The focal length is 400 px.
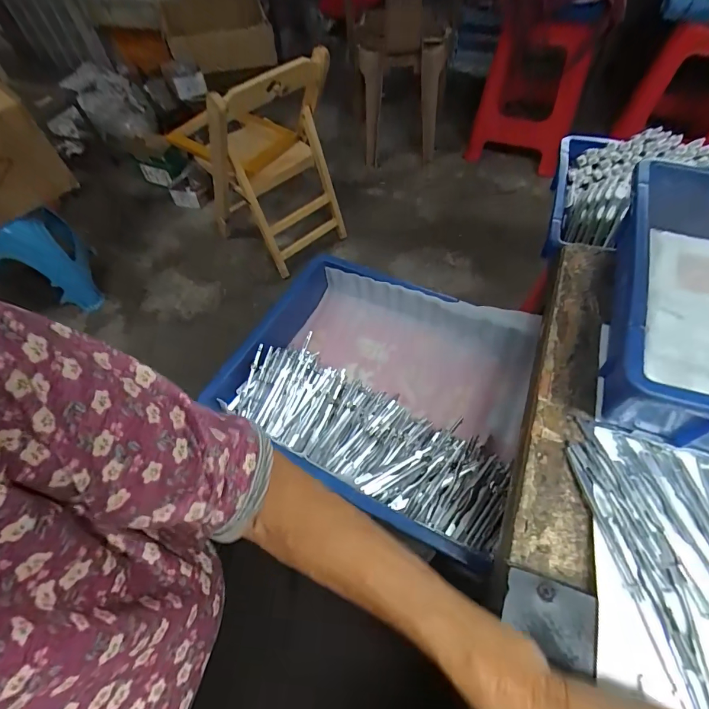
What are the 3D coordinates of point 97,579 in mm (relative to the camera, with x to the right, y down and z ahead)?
(-132, 115, 206)

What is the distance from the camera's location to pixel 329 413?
45.9cm

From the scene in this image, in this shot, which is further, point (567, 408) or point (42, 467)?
point (567, 408)

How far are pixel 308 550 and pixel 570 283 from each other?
0.354m

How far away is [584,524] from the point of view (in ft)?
0.932

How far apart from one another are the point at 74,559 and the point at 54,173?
1401 millimetres

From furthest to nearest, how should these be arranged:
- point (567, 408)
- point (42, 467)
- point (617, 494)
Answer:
point (567, 408)
point (617, 494)
point (42, 467)

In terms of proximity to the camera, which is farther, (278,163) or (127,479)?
(278,163)

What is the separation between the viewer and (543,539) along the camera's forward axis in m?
0.281

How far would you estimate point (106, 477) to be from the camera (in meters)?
0.195

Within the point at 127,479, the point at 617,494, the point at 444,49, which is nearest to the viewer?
the point at 127,479

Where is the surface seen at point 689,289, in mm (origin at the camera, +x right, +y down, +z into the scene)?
(327, -63, 393)

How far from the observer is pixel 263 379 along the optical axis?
0.511 meters

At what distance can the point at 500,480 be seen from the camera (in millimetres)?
439

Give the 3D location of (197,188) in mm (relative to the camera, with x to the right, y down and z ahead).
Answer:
(-800, -846, 2045)

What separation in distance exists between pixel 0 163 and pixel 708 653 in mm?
1667

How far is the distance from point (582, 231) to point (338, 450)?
0.445m

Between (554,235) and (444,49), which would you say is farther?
(444,49)

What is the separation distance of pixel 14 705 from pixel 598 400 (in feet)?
1.282

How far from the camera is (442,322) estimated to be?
54.0 centimetres

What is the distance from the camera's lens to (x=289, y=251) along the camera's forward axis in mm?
1458

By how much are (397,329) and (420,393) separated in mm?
101

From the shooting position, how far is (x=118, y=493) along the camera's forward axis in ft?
0.663
